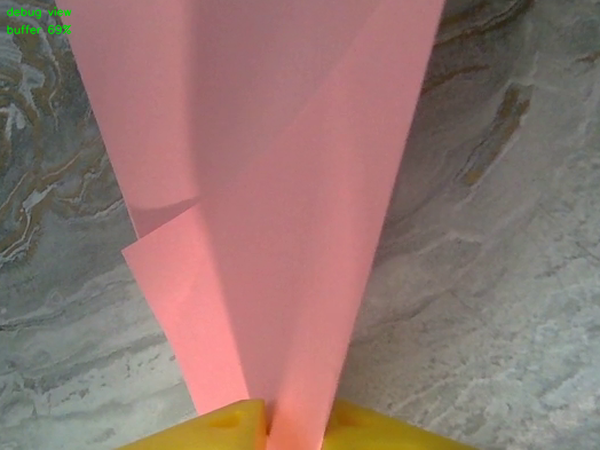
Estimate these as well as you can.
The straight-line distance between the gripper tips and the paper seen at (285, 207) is 5 cm.
